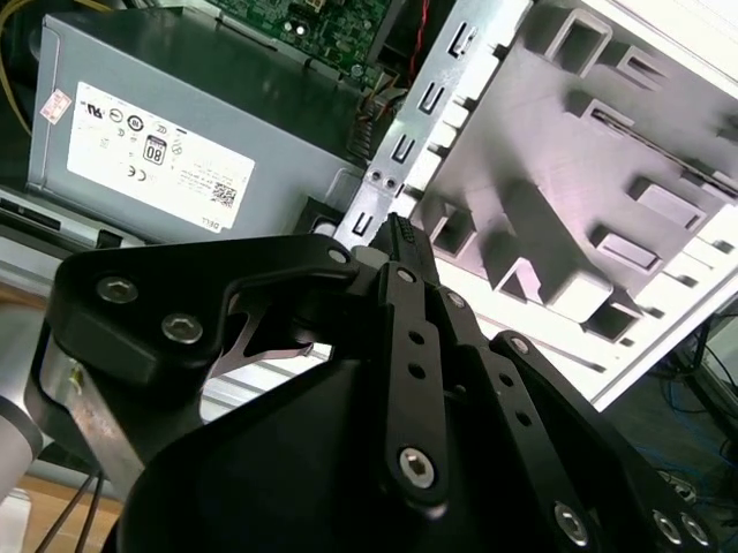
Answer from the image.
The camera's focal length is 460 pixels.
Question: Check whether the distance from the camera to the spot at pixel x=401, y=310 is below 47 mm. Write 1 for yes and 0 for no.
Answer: 0

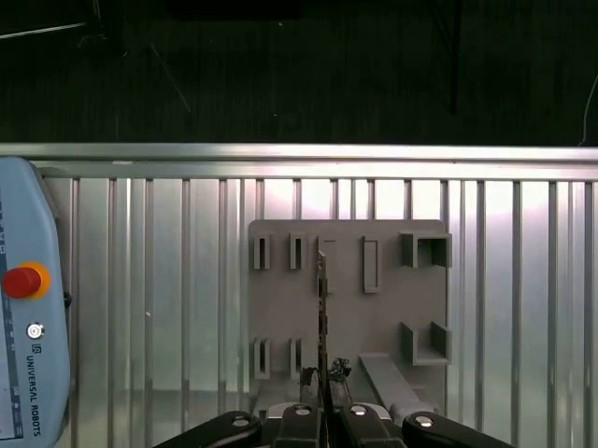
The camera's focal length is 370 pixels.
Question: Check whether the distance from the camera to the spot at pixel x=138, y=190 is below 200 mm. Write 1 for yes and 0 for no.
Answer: 0

